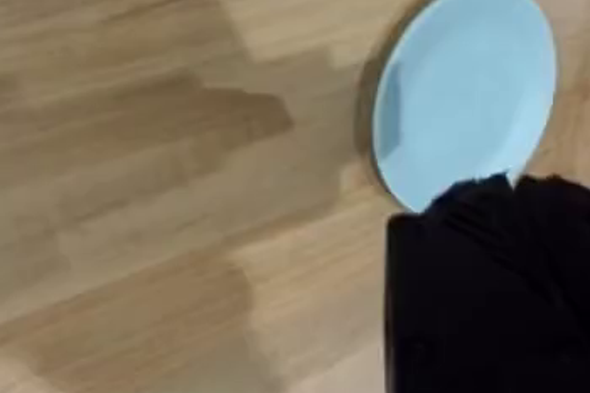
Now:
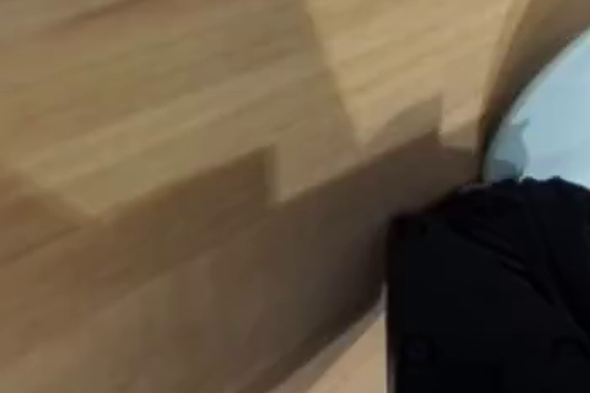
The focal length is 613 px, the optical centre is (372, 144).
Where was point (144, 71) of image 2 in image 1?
[145, 47]
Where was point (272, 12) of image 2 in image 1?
[208, 23]
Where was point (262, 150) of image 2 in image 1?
[216, 93]
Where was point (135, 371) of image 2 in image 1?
[159, 201]
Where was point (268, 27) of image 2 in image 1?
[207, 30]
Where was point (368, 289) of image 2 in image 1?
[326, 205]
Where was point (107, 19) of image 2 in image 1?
[126, 24]
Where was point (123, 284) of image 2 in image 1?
[147, 148]
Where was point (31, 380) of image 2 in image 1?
[106, 184]
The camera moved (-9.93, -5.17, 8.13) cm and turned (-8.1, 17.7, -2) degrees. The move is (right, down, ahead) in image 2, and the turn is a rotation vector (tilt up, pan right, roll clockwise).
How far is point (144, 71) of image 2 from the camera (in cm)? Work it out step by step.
Match in image 1: (145, 47)
Lens distortion: small
Without the rotation = (145, 47) rotated by (8.1, -17.7, 2) degrees = (-116, -87)
Shift in x = -116 - 144 = -260 px
Pixels from centre = -116 - 372 = -488 px
Depth = (focal length × move right - pixels from centre × move ahead) / shift = (613 × (-9.93) - (-488) × 8.13) / (-260) = (-6087.09 - (-3967.44)) / (-260) = -2119.65 / (-260) = 8.2 cm
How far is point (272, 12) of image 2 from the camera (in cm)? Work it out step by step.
Match in image 1: (208, 23)
Lens distortion: small
Without the rotation = (208, 23) rotated by (8.1, -17.7, 2) degrees = (-28, -108)
Shift in x = -28 - 272 = -300 px
Pixels from centre = -28 - 372 = -400 px
Depth = (focal length × move right - pixels from centre × move ahead) / shift = (613 × (-9.93) - (-400) × 8.13) / (-300) = (-6087.09 - (-3252)) / (-300) = -2835.09 / (-300) = 9.5 cm
